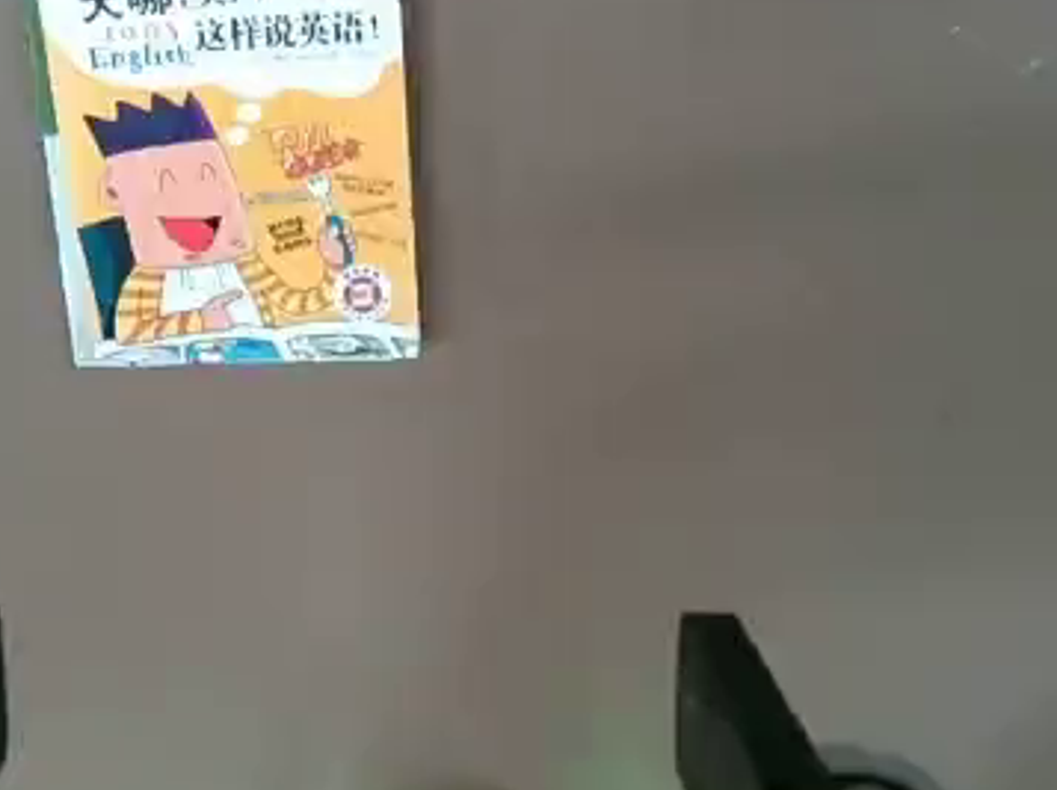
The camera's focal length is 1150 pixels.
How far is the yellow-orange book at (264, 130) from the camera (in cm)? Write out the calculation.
True size ≈ 18.6 cm
Opposite edges: (45, 146), (409, 121)
Apparent size = √((409 − 45)² + (146 − 121)²) = 365 px
Depth = focal length × true size ÷ apparent size = 1150 × 18.6 ÷ 365 = 58.6 cm
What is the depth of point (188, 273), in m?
0.604
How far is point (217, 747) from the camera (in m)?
0.717
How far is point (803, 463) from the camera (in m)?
0.643
